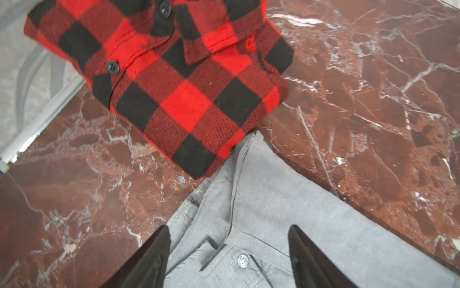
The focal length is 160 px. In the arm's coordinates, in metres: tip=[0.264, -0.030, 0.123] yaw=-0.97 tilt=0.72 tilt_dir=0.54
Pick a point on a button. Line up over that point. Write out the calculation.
Button: pixel (243, 261)
Spot straight below the gripper: (223, 211)
Error right in the picture ≈ 0.023 m
Error up in the picture ≈ -0.050 m
Picture right, in the arm's axes = (cos(yaw), sin(yaw)) = (cos(-0.97), sin(-0.97)) = (0.565, -0.825)
Picture up, in the arm's axes = (-sin(yaw), cos(yaw)) = (0.825, 0.565)
Move = error right × picture right + error up × picture up = 0.023 × (0.565, -0.825) + (-0.050) × (0.825, 0.565) = (-0.028, -0.047) m
Target = tip + move = (0.264, -0.030) + (-0.028, -0.047) = (0.236, -0.077) m
Distance to move = √((-0.028)² + (-0.047)²) = 0.055 m
Already lined up (within 0.02 m)? 0.055 ≥ 0.02, so no
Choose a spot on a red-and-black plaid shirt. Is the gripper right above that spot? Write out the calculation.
Red-and-black plaid shirt: pixel (182, 64)
Spot straight below the gripper: (223, 211)
Error right in the picture ≈ -0.046 m
Error up in the picture ≈ 0.148 m
Picture right, in the arm's axes = (cos(yaw), sin(yaw)) = (cos(-0.97), sin(-0.97)) = (0.565, -0.825)
Picture up, in the arm's axes = (-sin(yaw), cos(yaw)) = (0.825, 0.565)
Move = error right × picture right + error up × picture up = -0.046 × (0.565, -0.825) + 0.148 × (0.825, 0.565) = (0.096, 0.122) m
Target = tip + move = (0.264, -0.030) + (0.096, 0.122) = (0.360, 0.092) m
Distance to move = √(0.096² + 0.122²) = 0.155 m
Lined up (within 0.02 m)? 0.155 ≥ 0.02, so no
